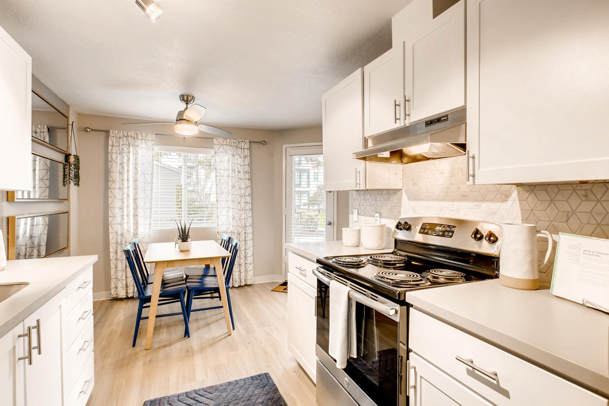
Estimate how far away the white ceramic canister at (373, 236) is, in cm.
223.8
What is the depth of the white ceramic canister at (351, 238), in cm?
244.3
